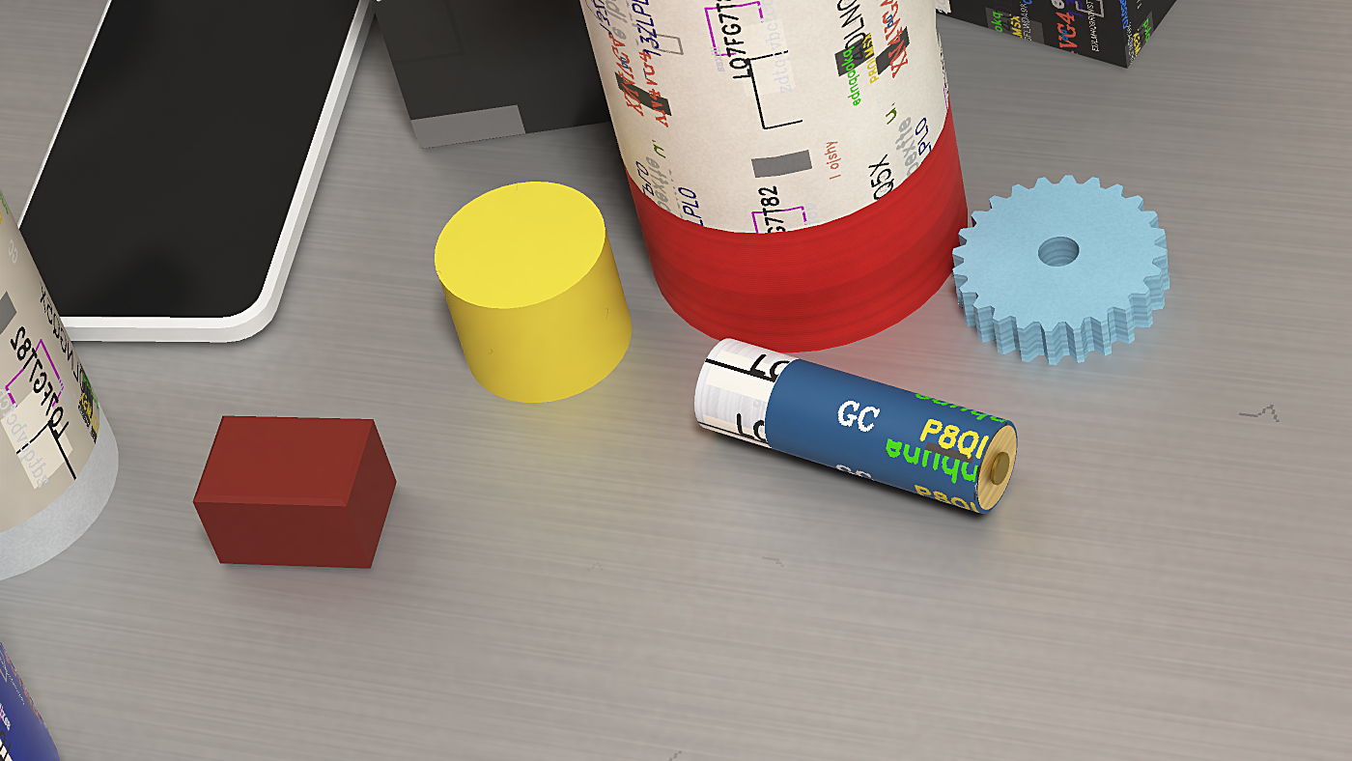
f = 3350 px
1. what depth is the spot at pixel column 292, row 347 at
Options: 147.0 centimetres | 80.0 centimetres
80.0 centimetres
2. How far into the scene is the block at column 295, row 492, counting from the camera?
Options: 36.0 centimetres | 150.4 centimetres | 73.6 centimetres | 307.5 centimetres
73.6 centimetres
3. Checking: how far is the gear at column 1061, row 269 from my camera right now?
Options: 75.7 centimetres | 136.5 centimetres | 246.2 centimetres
75.7 centimetres
